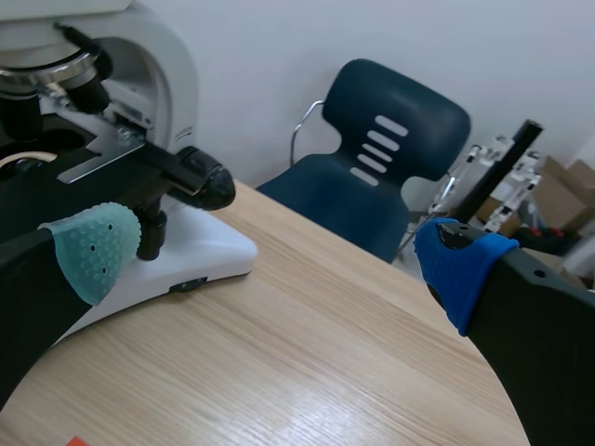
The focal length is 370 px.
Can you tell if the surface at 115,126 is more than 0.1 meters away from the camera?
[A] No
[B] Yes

[B] Yes

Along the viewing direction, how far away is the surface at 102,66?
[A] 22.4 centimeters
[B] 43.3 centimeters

[A] 22.4 centimeters

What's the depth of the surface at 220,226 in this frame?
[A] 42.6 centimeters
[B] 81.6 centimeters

[A] 42.6 centimeters

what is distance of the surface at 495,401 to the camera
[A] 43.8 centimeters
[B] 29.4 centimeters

[A] 43.8 centimeters

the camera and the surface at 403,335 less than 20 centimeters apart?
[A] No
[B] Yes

[A] No

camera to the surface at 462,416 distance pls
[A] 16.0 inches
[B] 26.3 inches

[A] 16.0 inches

